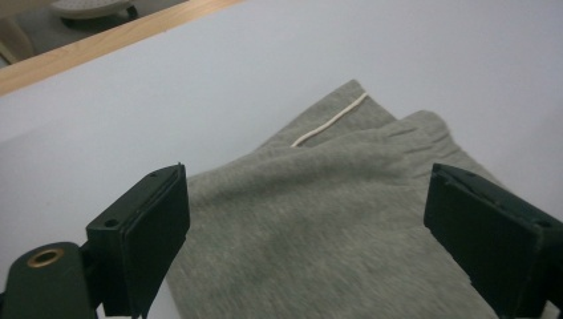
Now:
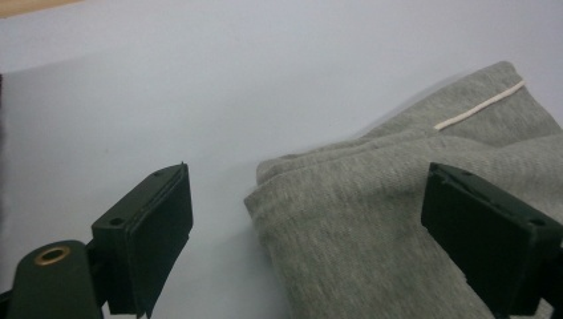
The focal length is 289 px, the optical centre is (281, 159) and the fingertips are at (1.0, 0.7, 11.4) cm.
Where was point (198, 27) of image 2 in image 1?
[124, 90]
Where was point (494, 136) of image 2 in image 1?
[351, 137]
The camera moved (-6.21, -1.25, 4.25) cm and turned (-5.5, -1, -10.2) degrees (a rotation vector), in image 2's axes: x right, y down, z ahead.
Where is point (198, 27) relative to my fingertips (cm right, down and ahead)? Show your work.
In image 1: (124, 90)
Lens distortion: small
Corrected for the turn = (124, 90) rotated by (5.5, 1, 10.2) degrees = (143, 34)
Disparity in x = 143 - 198 = -55 px
Pixels from centre = 143 - 281 = -138 px
Depth = (focal length · move right - pixels from centre · move ahead) / disparity = (289 · (-6.21) - (-138) · 4.25) / (-55) = (-1794.69 - (-586.5)) / (-55) = -1208.19 / (-55) = 22.0 cm
Right of the camera = (x - centre x) · depth / focal length = (198 - 281) · 22.0 / 289 = -6.3 cm
Down from the camera = (y - centre y) · depth / focal length = (27 - 159) · 22.0 / 289 = -10.0 cm
From the fingertips = (right, down, depth) - fingertips = (-6.3, -10.0, 22.0) - (1.0, 0.7, 11.4) = (-7.3, -10.7, 10.6) cm
Between the fingers? no
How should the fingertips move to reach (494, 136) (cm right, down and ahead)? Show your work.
In image 1: (351, 137)
Lens distortion: small
Corrected for the turn = (351, 137) rotated by (5.5, 1, 10.2) degrees = (362, 122)
Disparity in x = 362 - 494 = -132 px
Pixels from centre = 362 - 281 = 81 px
Depth = (focal length · move right - pixels from centre · move ahead) / disparity = (289 · (-6.21) - 81 · 4.25) / (-132) = (-1794.69 - 344.25) / (-132) = -2138.94 / (-132) = 16.2 cm
Right of the camera = (x - centre x) · depth / focal length = (494 - 281) · 16.2 / 289 = 11.9 cm
Down from the camera = (y - centre y) · depth / focal length = (136 - 159) · 16.2 / 289 = -1.3 cm
From the fingertips = (right, down, depth) - fingertips = (11.9, -1.3, 16.2) - (1.0, 0.7, 11.4) = (10.9, -2.0, 4.8) cm
Between the fingers? no
